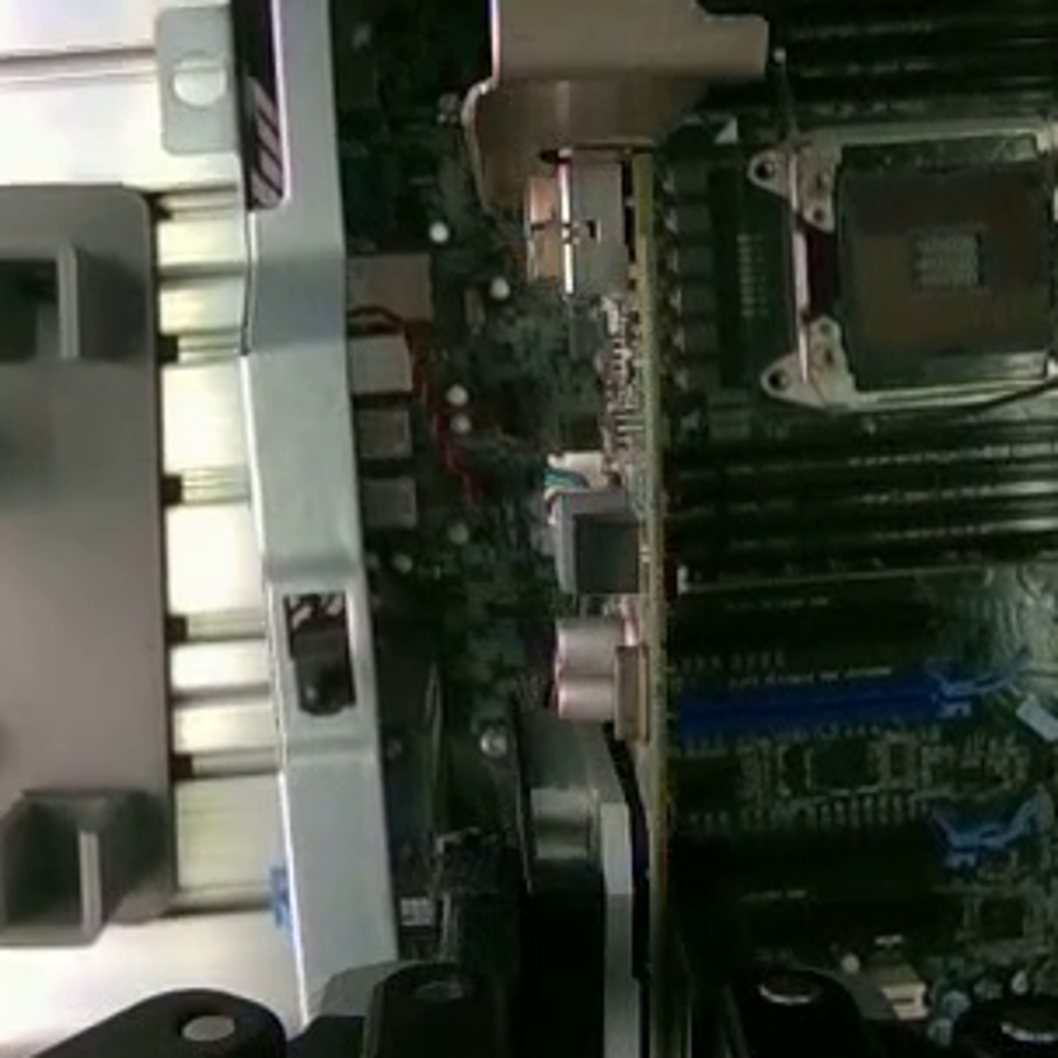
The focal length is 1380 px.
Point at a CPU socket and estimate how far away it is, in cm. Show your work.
Pixel: (937, 242)
Opposite edges: (922, 129), (932, 401)
Size in the image = √((932 − 922)² + (401 − 129)²) = 272 px
Actual size ≈ 7.2 cm
Distance = focal length × actual size ÷ size in the image = 1380 × 7.2 ÷ 272 = 36.5 cm
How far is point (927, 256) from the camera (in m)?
0.36
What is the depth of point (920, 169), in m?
0.36
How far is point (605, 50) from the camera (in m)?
0.13
